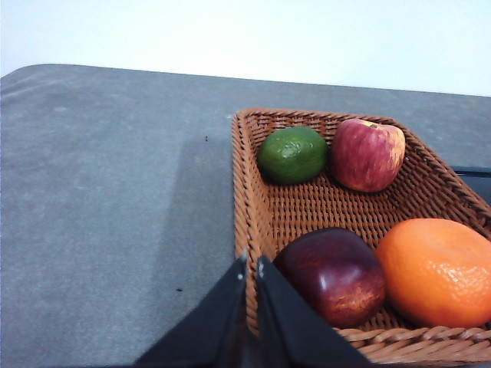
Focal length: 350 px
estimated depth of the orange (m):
0.210
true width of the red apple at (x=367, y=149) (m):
0.068
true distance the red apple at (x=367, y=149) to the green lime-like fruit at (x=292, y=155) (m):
0.070
